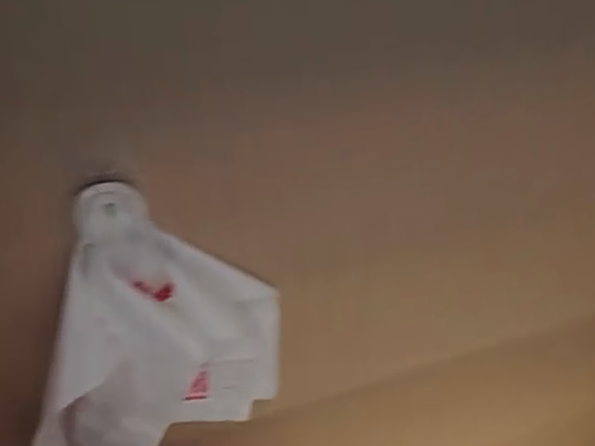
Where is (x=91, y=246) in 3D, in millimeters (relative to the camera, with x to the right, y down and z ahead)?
(-153, 20, 475)

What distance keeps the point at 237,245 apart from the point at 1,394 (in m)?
0.232

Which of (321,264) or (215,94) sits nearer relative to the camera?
(215,94)

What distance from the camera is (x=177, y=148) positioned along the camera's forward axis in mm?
442

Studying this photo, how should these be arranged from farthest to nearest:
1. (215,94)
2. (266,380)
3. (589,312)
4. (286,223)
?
(589,312), (266,380), (286,223), (215,94)

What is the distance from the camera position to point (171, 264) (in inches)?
20.22

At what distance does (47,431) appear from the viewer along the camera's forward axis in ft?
1.931

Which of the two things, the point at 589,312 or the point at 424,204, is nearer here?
the point at 424,204

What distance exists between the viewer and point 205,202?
498 millimetres

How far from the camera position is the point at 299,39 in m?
0.372

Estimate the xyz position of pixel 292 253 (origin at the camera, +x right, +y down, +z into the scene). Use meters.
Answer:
(-0.003, 0.029, 0.555)

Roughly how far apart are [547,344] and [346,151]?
643 mm

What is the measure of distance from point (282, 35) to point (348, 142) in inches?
3.79

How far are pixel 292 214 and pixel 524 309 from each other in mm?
458

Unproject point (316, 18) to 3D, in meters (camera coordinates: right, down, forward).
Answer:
(0.011, -0.108, 0.339)

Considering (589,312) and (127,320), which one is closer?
(127,320)

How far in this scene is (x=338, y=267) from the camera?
574mm

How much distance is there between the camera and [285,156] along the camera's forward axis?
451mm

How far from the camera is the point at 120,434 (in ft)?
1.928

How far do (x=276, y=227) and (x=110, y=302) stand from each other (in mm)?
146

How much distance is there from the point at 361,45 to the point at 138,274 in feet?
0.828

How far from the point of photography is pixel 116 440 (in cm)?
59.2

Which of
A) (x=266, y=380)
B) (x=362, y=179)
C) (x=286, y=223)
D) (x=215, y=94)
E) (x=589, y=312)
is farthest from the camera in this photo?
(x=589, y=312)
